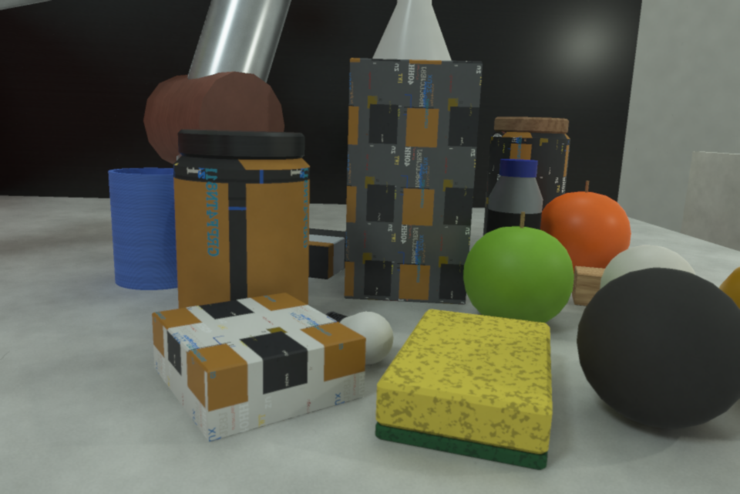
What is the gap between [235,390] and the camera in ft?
0.735

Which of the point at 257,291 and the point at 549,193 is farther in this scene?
the point at 549,193

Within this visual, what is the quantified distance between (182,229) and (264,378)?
0.130 m

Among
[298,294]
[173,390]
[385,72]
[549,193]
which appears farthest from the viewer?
[549,193]

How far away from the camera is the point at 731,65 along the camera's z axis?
3.534m

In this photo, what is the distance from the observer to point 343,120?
0.903 metres

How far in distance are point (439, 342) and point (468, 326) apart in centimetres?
2.9

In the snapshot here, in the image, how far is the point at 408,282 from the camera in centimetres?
41.0

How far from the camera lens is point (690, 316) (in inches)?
8.53

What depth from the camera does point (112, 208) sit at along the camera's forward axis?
0.418 metres

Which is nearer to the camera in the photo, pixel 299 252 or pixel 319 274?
pixel 299 252

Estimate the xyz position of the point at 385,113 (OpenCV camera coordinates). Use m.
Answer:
(0.010, -0.091, 0.387)

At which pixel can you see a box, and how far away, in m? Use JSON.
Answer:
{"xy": [256, 362], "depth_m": 0.227}

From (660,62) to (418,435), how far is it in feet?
12.757

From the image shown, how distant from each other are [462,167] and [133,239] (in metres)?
0.243

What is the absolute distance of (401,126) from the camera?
0.388m

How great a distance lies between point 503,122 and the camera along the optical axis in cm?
57.3

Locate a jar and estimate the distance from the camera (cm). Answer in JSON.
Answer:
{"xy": [240, 215], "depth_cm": 30.9}

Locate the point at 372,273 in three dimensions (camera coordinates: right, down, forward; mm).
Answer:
(2, 19, 410)
